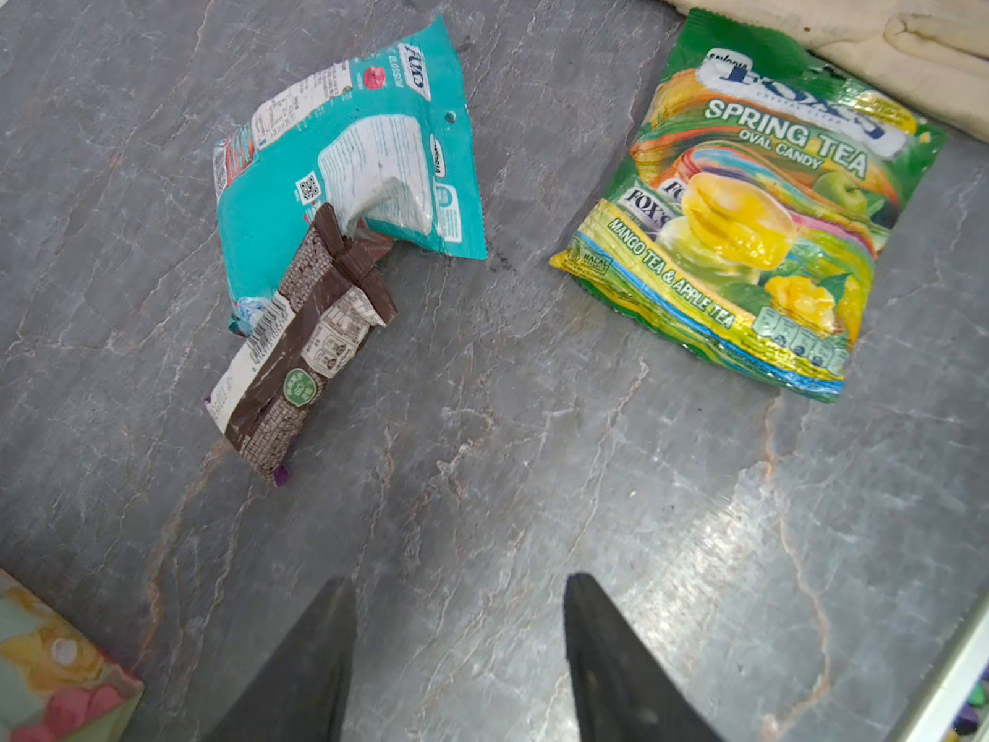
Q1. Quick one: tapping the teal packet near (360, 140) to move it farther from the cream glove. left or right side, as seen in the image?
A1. Right.

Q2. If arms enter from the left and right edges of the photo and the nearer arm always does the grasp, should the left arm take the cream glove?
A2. No.

